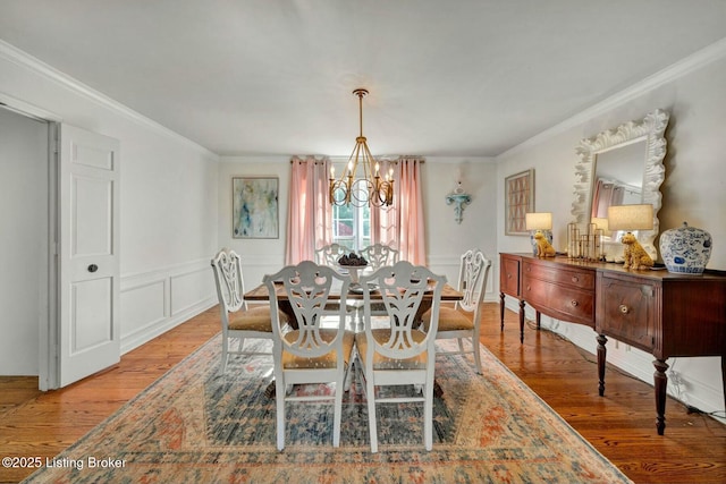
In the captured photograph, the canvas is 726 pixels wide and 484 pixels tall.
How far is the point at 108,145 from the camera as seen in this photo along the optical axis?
2.93 metres

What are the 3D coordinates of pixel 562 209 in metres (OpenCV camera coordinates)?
(2.30, -0.38, 3.80)

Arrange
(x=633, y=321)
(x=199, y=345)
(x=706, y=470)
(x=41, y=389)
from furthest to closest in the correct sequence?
(x=199, y=345) → (x=41, y=389) → (x=633, y=321) → (x=706, y=470)

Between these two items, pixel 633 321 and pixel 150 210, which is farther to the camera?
pixel 150 210

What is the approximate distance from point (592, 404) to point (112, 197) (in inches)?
168

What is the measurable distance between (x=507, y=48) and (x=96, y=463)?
11.3 feet

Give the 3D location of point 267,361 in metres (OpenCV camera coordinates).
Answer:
(-0.90, 1.12, 3.10)

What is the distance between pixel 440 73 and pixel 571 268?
1.88 meters

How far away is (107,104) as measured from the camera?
309cm

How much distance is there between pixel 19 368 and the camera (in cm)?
279

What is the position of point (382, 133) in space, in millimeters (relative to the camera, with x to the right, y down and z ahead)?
(249, -1366, 4121)

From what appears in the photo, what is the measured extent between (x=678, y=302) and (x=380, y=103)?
8.76 ft

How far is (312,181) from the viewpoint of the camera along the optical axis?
5.31m

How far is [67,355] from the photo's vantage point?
260 cm

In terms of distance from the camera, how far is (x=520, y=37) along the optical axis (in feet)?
6.75

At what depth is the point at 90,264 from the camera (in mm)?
2779

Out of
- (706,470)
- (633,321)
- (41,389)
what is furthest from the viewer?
(41,389)

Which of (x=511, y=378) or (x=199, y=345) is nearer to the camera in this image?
(x=511, y=378)

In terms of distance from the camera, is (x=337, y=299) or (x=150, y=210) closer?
(x=337, y=299)

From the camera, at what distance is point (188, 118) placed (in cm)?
360

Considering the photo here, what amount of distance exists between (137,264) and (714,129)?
16.6 feet

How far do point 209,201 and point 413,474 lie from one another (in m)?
4.75

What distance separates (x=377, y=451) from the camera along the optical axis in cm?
185
